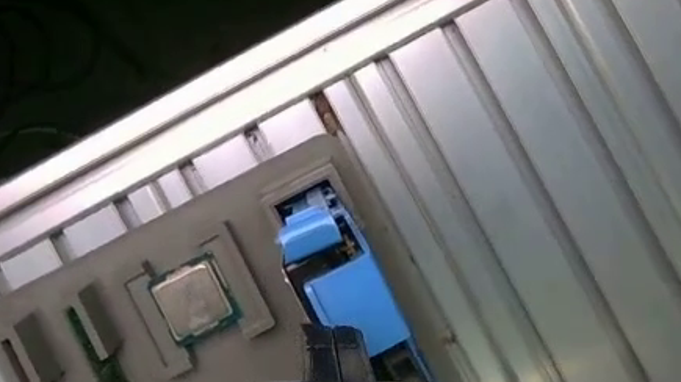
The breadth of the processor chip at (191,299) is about 3.4 cm.
